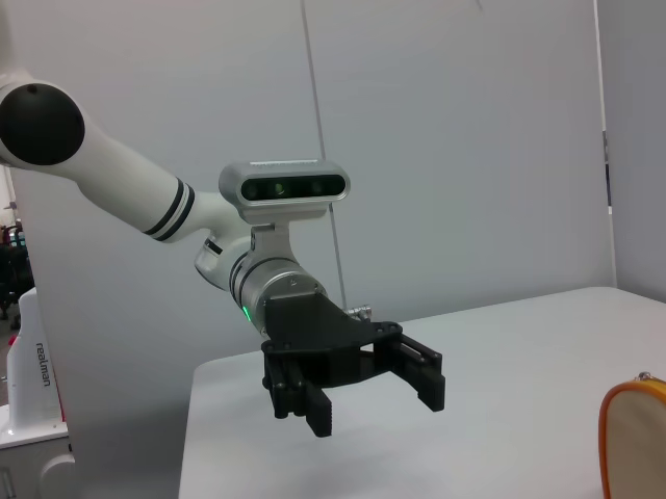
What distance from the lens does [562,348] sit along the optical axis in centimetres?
73.7

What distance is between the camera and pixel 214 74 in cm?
82.2

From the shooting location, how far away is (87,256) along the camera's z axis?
833 mm

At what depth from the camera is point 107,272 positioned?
0.84m

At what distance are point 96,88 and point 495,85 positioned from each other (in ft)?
1.75

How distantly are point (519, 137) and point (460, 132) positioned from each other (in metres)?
0.09

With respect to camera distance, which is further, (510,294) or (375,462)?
(510,294)

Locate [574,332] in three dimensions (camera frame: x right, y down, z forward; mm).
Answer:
(291, 101, 785)

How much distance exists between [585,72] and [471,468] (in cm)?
62.7

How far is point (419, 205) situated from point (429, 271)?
0.325 ft

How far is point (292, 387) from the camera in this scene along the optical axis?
0.39 m

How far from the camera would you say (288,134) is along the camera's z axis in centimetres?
85.1

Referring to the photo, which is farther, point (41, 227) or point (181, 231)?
point (41, 227)

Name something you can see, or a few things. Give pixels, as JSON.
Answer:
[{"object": "bag", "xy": [635, 436]}]

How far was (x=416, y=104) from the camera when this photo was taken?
2.864ft

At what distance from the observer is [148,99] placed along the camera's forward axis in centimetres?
81.4

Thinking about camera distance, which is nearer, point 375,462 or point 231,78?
point 375,462

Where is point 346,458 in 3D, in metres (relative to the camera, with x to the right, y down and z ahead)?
(0.005, 0.183, 0.555)
